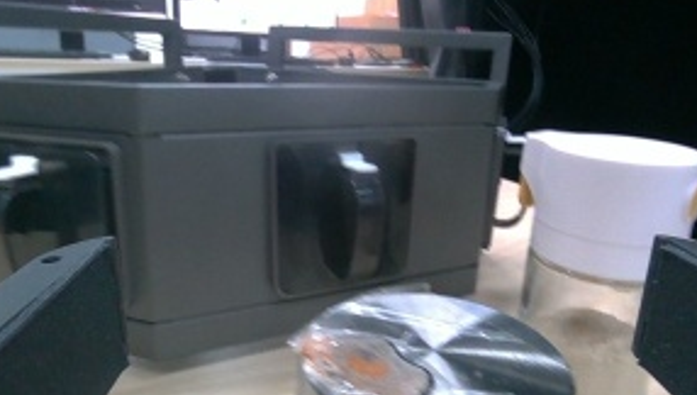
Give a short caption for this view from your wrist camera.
Gripper facing a grey appliance-like unit

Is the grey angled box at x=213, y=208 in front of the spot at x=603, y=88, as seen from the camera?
Yes

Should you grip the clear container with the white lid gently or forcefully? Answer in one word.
Gently

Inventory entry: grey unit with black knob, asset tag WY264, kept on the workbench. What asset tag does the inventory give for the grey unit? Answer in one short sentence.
The grey unit's asset tag is WY264.

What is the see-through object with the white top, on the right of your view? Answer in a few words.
A clear container with a white lid

